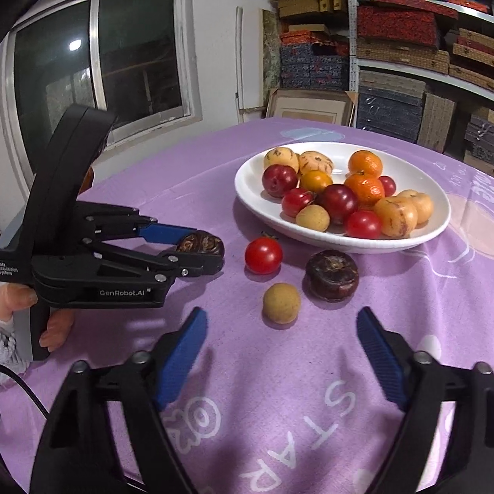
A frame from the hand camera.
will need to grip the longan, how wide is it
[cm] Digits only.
2.5
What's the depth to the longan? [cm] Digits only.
14.7
